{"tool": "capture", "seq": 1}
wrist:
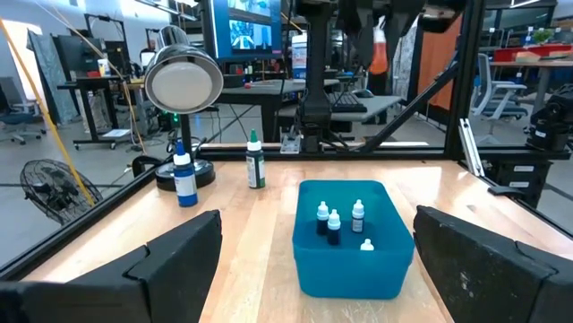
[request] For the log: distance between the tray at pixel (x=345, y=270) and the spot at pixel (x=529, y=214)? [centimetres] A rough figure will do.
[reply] 39
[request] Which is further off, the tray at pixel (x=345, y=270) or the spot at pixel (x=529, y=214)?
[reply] spot at pixel (x=529, y=214)
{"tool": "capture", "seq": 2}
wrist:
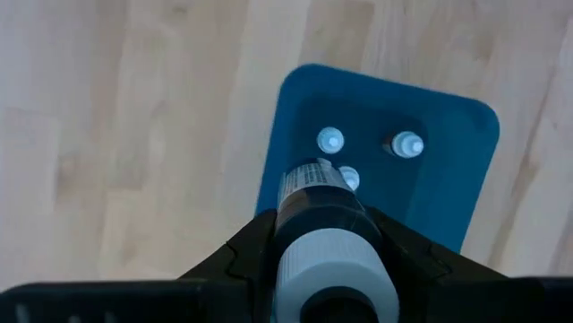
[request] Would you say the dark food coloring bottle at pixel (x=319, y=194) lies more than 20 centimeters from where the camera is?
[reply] no
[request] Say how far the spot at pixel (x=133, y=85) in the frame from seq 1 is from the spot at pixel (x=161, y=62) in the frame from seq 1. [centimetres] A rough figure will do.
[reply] 338
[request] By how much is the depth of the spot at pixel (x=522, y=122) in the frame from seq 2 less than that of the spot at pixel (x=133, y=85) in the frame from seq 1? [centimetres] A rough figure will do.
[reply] 313
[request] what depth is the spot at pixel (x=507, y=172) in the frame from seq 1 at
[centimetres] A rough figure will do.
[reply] 70
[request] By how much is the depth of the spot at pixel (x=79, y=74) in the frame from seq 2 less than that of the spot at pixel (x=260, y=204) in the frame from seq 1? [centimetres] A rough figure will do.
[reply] 30
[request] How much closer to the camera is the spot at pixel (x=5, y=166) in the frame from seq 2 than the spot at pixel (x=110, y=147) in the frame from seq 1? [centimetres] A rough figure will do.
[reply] 323
